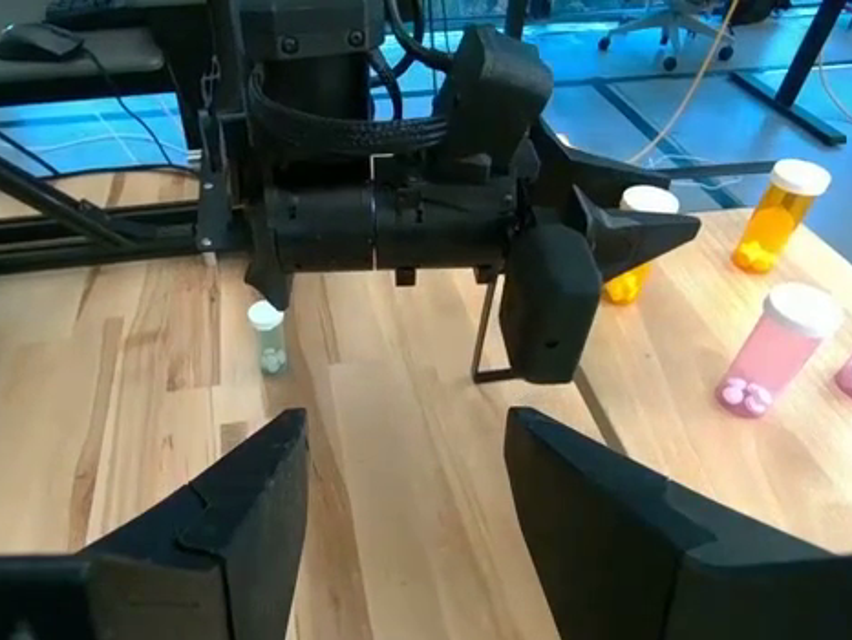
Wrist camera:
**Question:** After a quarter turn to the right, which edge would the pink bottle at (x=798, y=322) be closer to, the top or bottom?
**Answer:** bottom

**Question:** Counting everything to the gripper's left as seen by the camera, is the pink bottle at (x=798, y=322) one of the things counted?
**Answer:** no

